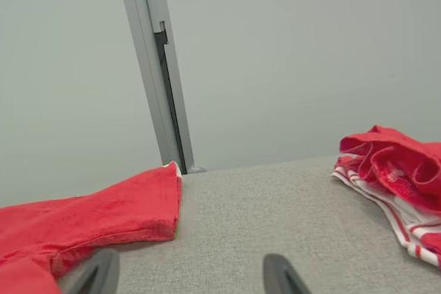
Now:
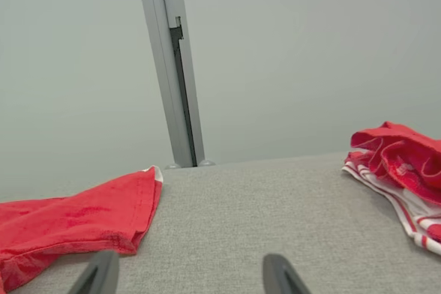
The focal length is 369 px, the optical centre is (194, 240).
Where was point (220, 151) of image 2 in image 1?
[211, 157]
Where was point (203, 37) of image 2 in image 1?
[188, 41]
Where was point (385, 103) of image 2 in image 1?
[379, 108]
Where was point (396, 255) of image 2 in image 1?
[389, 266]
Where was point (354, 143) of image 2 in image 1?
[343, 148]
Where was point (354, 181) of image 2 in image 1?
[344, 187]
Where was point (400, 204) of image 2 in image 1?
[392, 211]
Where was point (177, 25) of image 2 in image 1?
[161, 29]
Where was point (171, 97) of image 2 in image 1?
[158, 104]
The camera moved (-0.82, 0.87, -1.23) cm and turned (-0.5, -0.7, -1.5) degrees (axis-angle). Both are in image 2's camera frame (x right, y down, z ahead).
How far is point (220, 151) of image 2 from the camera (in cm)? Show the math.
Match in image 1: (211, 157)
Lens distortion: small
With the camera's turn undone = (211, 157) rotated by (0.5, 0.7, 1.5) degrees = (218, 154)
Disparity in y = 154 - 151 = 3 px, too small to triangulate
Depth ≈ 73.8 cm
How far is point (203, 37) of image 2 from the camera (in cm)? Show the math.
Match in image 1: (188, 41)
Lens distortion: small
With the camera's turn undone = (188, 41) rotated by (0.5, 0.7, 1.5) degrees = (198, 37)
Disparity in x = 198 - 203 = -5 px, too small to triangulate
Depth ≈ 62.0 cm
